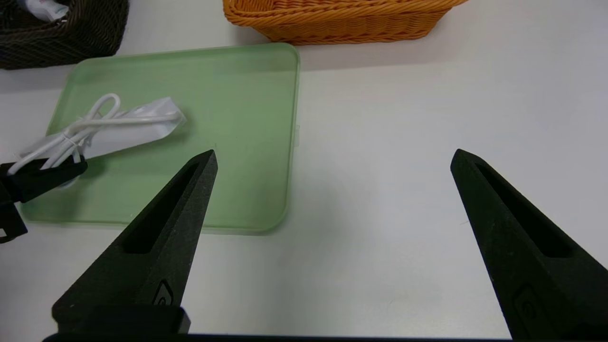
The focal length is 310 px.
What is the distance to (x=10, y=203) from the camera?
307mm

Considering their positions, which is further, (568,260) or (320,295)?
(320,295)

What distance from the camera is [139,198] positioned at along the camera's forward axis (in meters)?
0.400

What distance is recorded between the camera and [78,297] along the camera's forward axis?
0.060m

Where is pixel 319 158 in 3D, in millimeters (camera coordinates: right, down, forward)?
(16, -17, 379)

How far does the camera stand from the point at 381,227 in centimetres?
33.8

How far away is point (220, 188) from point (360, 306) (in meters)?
0.214

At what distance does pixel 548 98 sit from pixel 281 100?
0.322m

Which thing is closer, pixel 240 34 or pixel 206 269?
pixel 206 269

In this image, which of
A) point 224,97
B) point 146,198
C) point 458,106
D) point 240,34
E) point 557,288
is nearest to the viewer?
point 557,288

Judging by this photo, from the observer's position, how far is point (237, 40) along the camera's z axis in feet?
1.542

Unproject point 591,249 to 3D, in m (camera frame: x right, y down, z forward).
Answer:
(0.276, 0.074, 0.296)

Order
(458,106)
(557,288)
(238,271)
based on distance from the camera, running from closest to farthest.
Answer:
(557,288) < (238,271) < (458,106)

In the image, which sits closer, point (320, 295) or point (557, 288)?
point (557, 288)

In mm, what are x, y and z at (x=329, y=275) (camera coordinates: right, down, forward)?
(25, 110, 330)

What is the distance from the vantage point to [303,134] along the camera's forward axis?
395 millimetres

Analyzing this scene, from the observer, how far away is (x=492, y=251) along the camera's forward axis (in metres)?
0.085

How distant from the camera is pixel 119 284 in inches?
2.50

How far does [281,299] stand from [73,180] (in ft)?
1.094

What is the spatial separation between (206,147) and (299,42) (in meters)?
0.198

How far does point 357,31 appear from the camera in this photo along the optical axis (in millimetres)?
403

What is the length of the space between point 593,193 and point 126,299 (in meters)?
0.416

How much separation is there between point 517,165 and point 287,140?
265 mm
